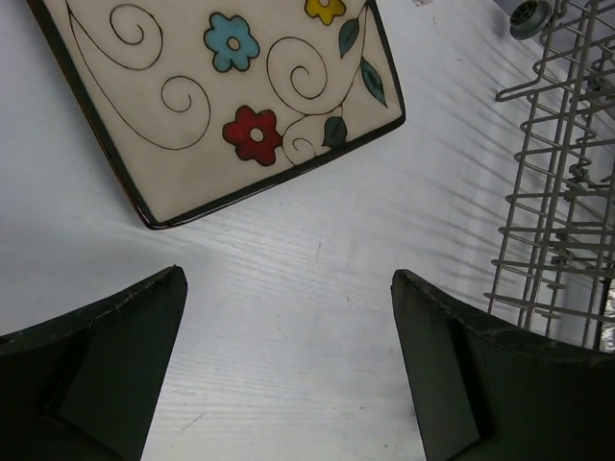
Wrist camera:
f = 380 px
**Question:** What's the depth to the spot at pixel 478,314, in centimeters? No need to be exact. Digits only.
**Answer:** 10

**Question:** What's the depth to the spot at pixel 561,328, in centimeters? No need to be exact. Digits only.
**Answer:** 45

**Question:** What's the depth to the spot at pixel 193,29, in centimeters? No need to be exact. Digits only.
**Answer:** 22

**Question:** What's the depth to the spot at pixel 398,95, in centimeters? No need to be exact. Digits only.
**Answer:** 29

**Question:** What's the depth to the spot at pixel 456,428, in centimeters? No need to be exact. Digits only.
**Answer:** 9

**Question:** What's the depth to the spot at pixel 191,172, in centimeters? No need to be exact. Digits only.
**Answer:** 22

